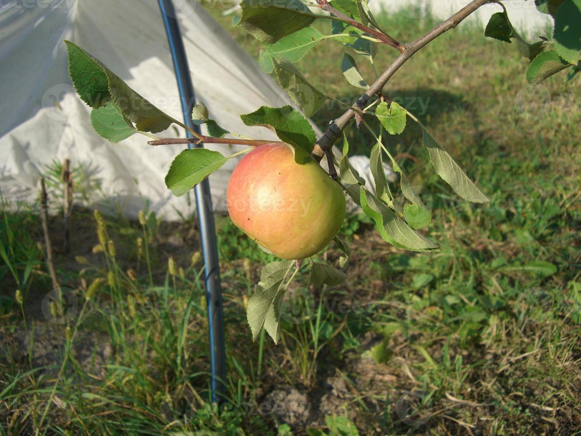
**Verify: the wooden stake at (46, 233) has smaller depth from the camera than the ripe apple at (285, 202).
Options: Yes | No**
No

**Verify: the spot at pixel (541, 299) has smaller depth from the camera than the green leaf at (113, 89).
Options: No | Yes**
No

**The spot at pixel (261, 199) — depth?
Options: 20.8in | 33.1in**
20.8in

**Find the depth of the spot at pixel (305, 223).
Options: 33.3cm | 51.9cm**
51.9cm

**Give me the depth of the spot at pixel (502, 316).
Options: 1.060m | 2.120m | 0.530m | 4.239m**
1.060m

